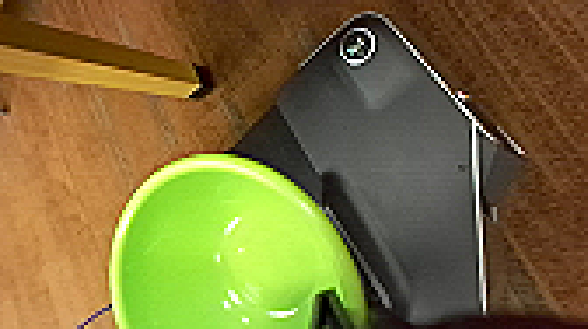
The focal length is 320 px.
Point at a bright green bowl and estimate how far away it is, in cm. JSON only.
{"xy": [232, 250], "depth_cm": 16.3}
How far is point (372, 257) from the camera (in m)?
0.436
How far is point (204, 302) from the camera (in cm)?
15.6
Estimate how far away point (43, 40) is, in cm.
60.8
